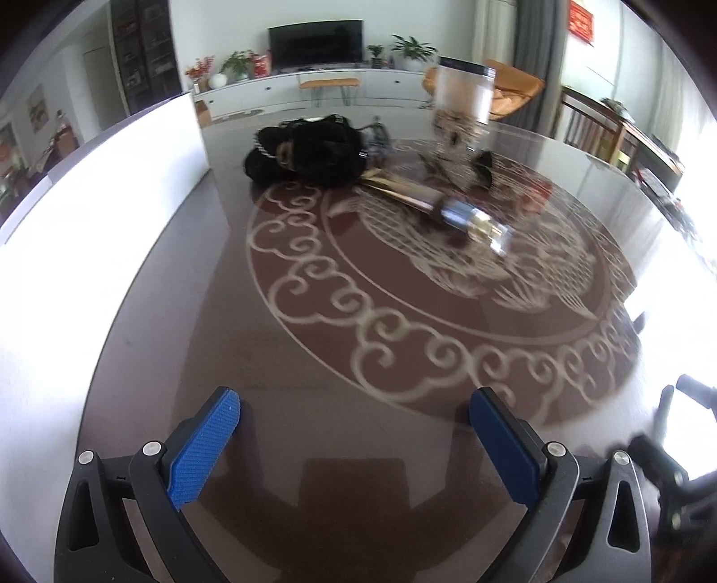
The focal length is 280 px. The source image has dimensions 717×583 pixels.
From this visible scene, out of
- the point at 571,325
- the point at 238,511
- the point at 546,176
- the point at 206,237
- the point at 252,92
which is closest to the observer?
the point at 238,511

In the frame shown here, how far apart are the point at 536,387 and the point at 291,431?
0.399 feet

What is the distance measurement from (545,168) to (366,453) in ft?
1.360

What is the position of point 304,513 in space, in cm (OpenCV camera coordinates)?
(-1.9, 8.1, 8.8)

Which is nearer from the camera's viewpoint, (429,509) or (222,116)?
(429,509)

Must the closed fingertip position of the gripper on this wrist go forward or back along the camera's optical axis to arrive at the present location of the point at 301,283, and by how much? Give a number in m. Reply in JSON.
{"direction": "forward", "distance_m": 0.024}

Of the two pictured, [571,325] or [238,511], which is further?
[571,325]

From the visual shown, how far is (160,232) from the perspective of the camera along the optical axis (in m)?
0.191

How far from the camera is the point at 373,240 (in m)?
0.175

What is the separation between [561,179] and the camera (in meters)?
0.266

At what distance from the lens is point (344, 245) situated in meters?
0.173

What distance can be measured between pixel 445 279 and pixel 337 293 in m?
0.064

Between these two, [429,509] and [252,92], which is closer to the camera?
[429,509]

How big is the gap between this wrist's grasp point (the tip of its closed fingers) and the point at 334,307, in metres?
0.040

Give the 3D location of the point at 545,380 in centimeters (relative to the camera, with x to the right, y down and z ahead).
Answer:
(10.2, 3.6, 11.7)

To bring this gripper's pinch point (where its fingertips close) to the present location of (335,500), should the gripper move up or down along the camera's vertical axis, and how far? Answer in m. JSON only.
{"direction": "down", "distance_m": 0.040}

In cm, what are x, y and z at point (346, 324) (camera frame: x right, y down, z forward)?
(-0.3, 0.7, 13.9)

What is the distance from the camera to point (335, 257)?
16.7cm

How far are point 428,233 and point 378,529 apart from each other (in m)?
0.174

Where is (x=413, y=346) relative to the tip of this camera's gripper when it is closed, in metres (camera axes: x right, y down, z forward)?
(0.030, -0.018, 0.001)

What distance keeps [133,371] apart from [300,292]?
0.113 m

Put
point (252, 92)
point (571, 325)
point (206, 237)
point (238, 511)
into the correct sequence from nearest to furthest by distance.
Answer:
point (238, 511) < point (571, 325) < point (206, 237) < point (252, 92)

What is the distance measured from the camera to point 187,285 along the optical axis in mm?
157

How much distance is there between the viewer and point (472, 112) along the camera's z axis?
29.5 cm

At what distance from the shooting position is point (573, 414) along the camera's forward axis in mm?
104

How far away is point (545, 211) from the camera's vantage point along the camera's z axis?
209 millimetres

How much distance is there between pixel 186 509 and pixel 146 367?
3.23 inches
